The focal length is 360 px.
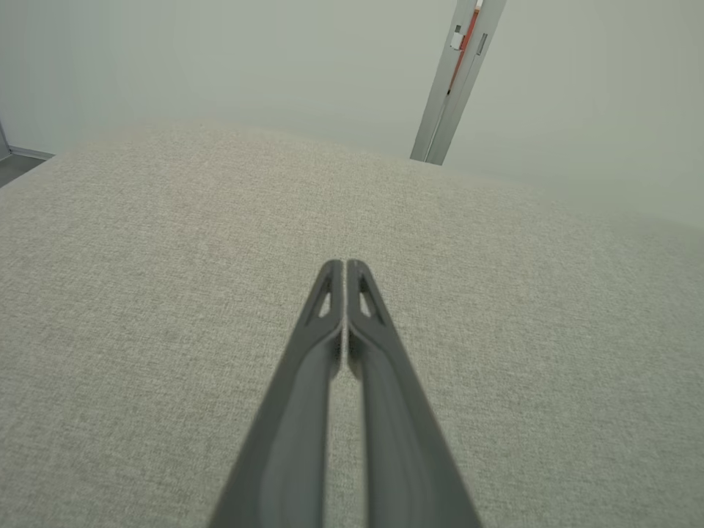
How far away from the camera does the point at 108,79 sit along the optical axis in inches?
27.66

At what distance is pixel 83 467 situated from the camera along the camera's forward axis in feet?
0.468

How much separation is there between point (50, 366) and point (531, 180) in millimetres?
841

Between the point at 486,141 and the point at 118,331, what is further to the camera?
the point at 486,141

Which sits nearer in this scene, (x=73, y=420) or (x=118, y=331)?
(x=73, y=420)

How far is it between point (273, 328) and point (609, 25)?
76.1 cm

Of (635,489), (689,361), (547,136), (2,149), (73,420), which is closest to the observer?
(73,420)

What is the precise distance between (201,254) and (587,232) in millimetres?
366

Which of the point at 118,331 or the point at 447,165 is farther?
the point at 447,165

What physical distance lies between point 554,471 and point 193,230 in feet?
0.860

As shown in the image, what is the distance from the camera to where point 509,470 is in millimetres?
178

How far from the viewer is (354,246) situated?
274mm

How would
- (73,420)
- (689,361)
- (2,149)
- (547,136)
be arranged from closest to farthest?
1. (73,420)
2. (689,361)
3. (547,136)
4. (2,149)

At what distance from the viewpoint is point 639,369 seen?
0.779 ft

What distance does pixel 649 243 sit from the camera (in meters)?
0.381

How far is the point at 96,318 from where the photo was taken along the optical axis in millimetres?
190

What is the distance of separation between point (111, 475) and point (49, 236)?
0.175 meters

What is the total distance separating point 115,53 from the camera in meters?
0.669

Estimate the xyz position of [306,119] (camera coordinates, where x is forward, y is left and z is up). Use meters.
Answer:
(0.730, 0.092, 0.303)

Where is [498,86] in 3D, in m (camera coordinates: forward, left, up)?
(0.666, -0.277, 0.336)

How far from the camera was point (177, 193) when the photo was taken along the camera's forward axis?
287 mm

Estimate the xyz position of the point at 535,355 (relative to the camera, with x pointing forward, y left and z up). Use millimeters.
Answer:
(229, -116, -57)

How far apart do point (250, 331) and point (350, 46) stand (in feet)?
2.047
